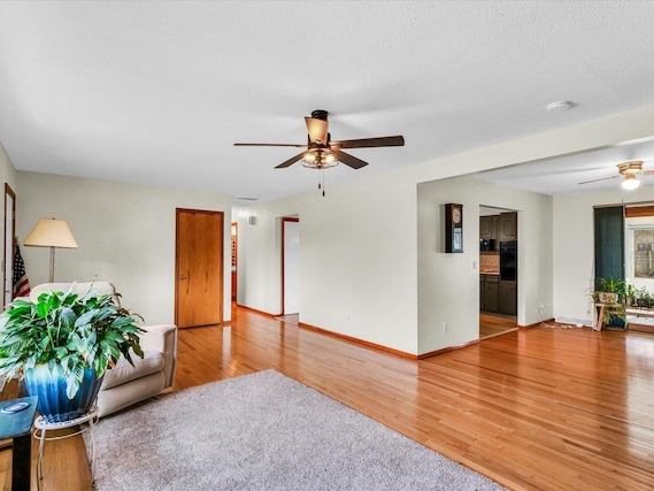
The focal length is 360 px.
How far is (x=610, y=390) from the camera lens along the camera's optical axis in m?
3.52

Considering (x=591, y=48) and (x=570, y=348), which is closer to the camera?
(x=591, y=48)

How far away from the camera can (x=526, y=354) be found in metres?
4.76

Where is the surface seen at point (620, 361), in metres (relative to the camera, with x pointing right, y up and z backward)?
(3.62, -1.44, -4.46)

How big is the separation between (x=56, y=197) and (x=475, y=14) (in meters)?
5.63

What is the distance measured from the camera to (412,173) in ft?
15.0

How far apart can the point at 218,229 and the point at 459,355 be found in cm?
450

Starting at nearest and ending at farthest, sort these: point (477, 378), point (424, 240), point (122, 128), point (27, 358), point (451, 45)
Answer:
point (27, 358)
point (451, 45)
point (122, 128)
point (477, 378)
point (424, 240)

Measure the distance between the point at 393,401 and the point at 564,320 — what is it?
5.34 metres

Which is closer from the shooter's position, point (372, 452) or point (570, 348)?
point (372, 452)

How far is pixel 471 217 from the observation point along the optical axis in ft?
17.4

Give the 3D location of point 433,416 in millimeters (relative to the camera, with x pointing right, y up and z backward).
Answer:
(873, -1400, -2933)

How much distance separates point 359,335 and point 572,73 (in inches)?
159

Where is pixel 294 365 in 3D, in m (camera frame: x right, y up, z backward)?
(-0.38, -1.42, -4.25)

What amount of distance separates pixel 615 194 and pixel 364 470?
22.2 ft

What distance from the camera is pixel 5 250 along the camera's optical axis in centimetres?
393

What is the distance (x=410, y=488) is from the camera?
2031mm

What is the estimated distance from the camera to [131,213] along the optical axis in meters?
5.65

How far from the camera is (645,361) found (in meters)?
4.46

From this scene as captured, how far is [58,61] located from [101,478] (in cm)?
248

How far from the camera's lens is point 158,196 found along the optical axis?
5.90 metres

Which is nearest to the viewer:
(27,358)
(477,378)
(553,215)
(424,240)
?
(27,358)

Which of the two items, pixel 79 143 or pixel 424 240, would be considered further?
pixel 424 240
